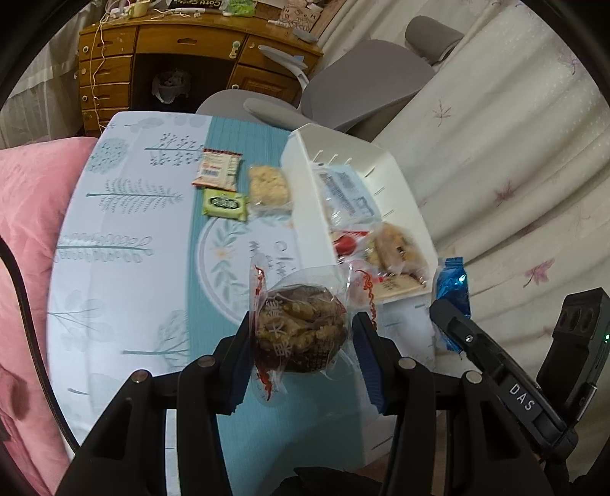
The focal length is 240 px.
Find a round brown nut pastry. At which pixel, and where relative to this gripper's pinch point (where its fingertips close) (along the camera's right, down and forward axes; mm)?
(300, 332), offset (-1, -3, -33)

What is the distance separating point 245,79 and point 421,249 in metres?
1.02

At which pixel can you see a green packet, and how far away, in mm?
[225, 204], 305 mm

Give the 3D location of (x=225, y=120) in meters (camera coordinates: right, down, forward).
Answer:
(-0.157, -0.277, 0.394)

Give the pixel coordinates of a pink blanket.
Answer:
(26, 214)

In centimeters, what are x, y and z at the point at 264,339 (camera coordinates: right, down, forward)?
(-1.7, 3.5, 9.8)

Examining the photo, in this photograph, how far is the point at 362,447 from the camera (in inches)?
10.60

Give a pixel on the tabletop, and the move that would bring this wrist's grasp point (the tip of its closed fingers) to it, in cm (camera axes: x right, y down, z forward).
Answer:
[121,237], offset (-23.5, -6.3, 10.6)

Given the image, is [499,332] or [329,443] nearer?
[329,443]

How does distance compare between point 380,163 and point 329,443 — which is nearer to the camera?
point 329,443

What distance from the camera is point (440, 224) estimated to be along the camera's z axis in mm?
426

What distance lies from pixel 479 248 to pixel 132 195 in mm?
572

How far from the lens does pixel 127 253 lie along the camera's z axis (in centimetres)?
23.4

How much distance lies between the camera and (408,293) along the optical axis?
30.9cm

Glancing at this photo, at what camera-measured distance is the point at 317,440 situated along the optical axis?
249 millimetres

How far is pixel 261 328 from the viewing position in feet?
0.33

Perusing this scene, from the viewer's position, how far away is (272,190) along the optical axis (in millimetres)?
339

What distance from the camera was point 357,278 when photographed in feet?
0.45

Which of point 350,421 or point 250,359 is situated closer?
point 250,359

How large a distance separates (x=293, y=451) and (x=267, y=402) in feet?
0.27

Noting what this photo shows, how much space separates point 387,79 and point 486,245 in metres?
0.51
